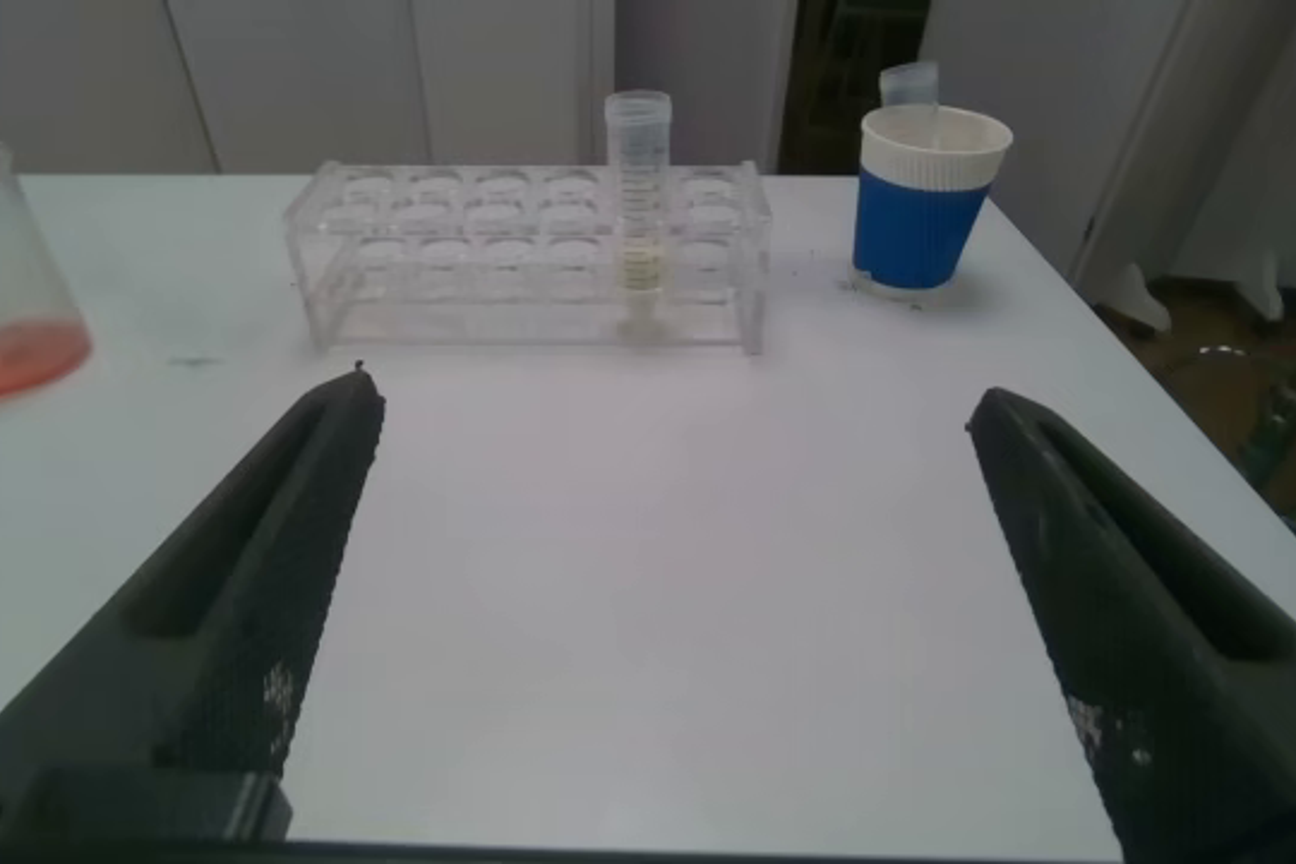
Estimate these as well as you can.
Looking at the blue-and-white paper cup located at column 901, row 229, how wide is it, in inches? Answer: 2.5 inches.
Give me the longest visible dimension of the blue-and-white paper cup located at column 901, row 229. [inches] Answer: 4.0 inches.
